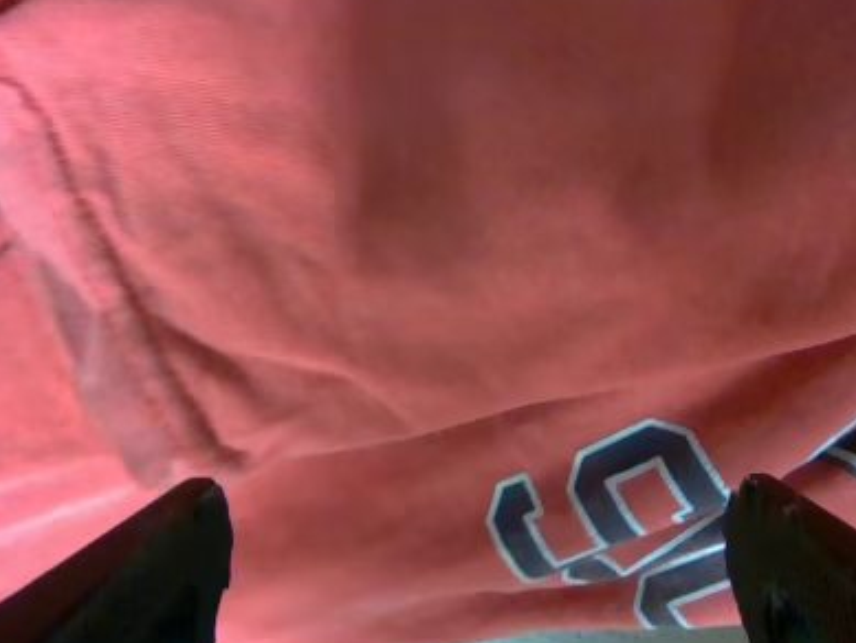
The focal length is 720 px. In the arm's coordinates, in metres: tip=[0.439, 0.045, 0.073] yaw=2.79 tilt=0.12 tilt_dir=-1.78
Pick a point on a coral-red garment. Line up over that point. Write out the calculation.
Coral-red garment: pixel (531, 181)
Going straight down, the gripper lands at: (480, 356)
Gap right in the picture ≈ 0.009 m
Gap up in the picture ≈ 0.034 m
Picture right, in the arm's axes = (cos(yaw), sin(yaw)) = (cos(2.79), sin(2.79)) = (-0.939, 0.344)
Picture up, in the arm's axes = (-sin(yaw), cos(yaw)) = (-0.344, -0.939)
Move = gap right × picture right + gap up × picture up = 0.009 × (-0.939, 0.344) + 0.034 × (-0.344, -0.939) = (-0.020, -0.029) m
Target = tip + move = (0.439, 0.045) + (-0.020, -0.029) = (0.419, 0.016) m
Length of the move = √((-0.020)² + (-0.029)²) = 0.035 m
Already lined up (within 0.02 m)? 0.035 ≥ 0.02, so no
